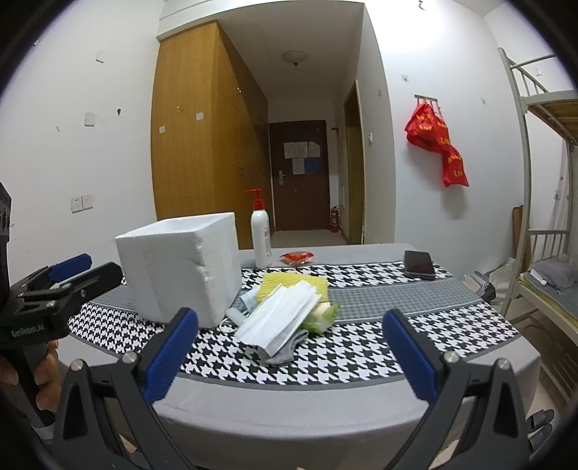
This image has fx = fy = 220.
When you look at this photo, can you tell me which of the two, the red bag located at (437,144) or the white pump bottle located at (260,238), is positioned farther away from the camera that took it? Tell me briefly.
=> It's the red bag.
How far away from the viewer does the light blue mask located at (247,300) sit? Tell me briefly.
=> Estimated at 36.1 cm.
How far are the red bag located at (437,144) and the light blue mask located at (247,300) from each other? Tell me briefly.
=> 147.1 cm
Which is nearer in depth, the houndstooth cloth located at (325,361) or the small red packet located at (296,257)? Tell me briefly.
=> The houndstooth cloth is closer to the camera.
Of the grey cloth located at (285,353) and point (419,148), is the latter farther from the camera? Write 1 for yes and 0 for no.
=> 1
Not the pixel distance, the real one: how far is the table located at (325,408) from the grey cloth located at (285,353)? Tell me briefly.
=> Roughly 9.1 cm.
